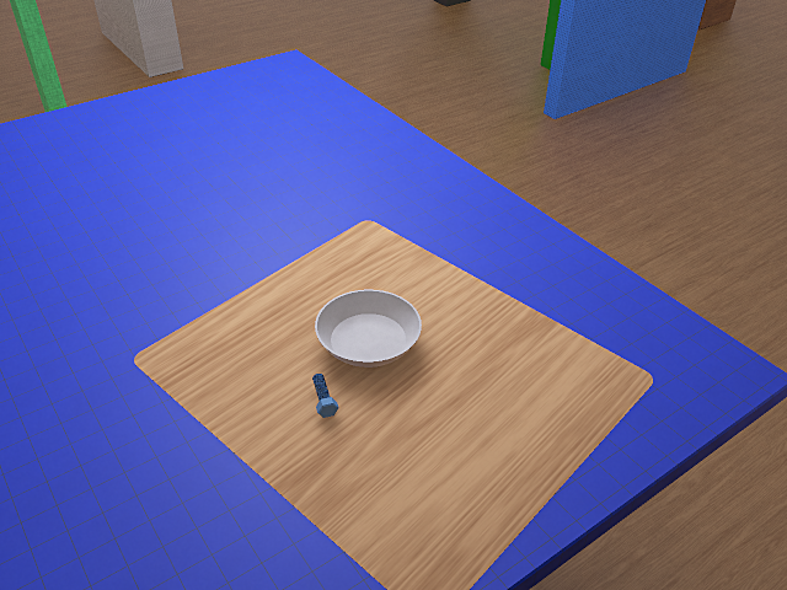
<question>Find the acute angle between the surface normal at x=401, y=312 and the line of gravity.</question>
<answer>56 deg</answer>
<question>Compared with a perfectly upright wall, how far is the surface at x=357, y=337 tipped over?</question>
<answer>90 deg</answer>
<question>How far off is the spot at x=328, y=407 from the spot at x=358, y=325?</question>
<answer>13 centimetres</answer>
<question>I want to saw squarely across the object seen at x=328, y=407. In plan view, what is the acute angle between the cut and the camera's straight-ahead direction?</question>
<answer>73 deg</answer>
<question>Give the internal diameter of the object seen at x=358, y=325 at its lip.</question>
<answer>11 centimetres</answer>
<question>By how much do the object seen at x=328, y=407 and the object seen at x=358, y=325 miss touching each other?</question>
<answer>2 centimetres</answer>
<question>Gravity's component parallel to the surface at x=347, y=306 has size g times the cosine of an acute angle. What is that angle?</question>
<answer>34 deg</answer>
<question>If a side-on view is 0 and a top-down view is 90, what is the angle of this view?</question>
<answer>40 deg</answer>
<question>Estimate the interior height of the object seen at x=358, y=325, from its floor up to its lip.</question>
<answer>2 centimetres</answer>
